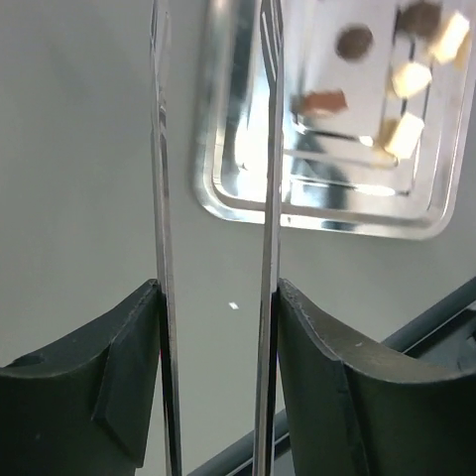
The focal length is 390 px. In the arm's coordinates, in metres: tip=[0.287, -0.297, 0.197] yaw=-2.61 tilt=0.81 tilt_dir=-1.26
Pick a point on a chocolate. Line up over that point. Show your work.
Chocolate: at (354, 45)
Going straight down, the gripper lands at: (172, 244)
Gap right in the picture ≈ 0.161 m
Gap up in the picture ≈ 0.172 m
Picture right, in the arm's axes = (cos(yaw), sin(yaw)) = (cos(-2.61), sin(-2.61)) = (-0.862, -0.507)
Picture up, in the arm's axes = (-sin(yaw), cos(yaw)) = (0.507, -0.862)
Move = gap right · picture right + gap up · picture up = 0.161 · (-0.862, -0.507) + 0.172 · (0.507, -0.862) = (-0.052, -0.230) m
Target = tip + move = (0.287, -0.297) + (-0.052, -0.230) = (0.235, -0.527) m
Length of the move = √((-0.052)² + (-0.230)²) = 0.236 m
Lined up before the move (within 0.02 m)? 0.236 ≥ 0.02, so no
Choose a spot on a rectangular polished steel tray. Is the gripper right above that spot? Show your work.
Rectangular polished steel tray: at (343, 185)
Going straight down, the gripper lands at: (172, 244)
Gap right in the picture ≈ 0.157 m
Gap up in the picture ≈ 0.050 m
Picture right, in the arm's axes = (cos(yaw), sin(yaw)) = (cos(-2.61), sin(-2.61)) = (-0.862, -0.507)
Picture up, in the arm's axes = (-sin(yaw), cos(yaw)) = (0.507, -0.862)
Move = gap right · picture right + gap up · picture up = 0.157 · (-0.862, -0.507) + 0.050 · (0.507, -0.862) = (-0.110, -0.123) m
Target = tip + move = (0.287, -0.297) + (-0.110, -0.123) = (0.177, -0.420) m
Length of the move = √((-0.110)² + (-0.123)²) = 0.165 m
Lined up (within 0.02 m)? 0.165 ≥ 0.02, so no
